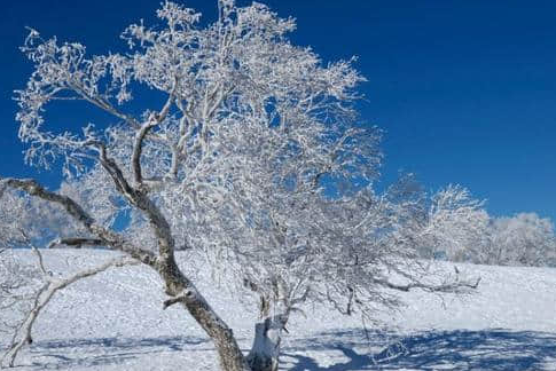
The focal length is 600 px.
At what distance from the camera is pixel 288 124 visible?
468 inches

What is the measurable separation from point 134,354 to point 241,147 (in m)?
9.20

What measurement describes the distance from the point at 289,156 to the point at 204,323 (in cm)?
349

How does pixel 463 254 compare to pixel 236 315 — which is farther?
pixel 236 315

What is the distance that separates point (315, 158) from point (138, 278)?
2106 cm

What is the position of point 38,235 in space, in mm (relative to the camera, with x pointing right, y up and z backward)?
(-6203, -1288, -15236)

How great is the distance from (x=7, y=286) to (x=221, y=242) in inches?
286

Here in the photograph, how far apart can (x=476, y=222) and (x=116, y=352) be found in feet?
33.1

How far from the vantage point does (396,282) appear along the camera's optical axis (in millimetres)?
34265

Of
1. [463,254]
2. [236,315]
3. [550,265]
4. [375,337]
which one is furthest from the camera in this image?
[550,265]

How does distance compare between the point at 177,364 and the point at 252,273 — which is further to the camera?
the point at 177,364

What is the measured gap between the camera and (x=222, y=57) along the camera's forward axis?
10506 mm

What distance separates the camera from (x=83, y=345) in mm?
17309

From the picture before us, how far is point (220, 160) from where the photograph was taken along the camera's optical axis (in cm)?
891

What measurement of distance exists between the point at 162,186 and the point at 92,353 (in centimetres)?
807

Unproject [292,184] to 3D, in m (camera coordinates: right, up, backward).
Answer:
(0.28, 0.01, -11.39)

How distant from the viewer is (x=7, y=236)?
14.6 meters

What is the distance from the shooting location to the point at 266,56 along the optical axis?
11.2 metres

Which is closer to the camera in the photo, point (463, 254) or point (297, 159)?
point (297, 159)

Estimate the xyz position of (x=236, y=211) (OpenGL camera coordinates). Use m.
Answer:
(-0.64, -0.40, -9.25)

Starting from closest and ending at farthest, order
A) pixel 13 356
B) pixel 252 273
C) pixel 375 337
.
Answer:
1. pixel 252 273
2. pixel 13 356
3. pixel 375 337

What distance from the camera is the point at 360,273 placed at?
11.5 meters

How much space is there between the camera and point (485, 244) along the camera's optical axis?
48.4 ft
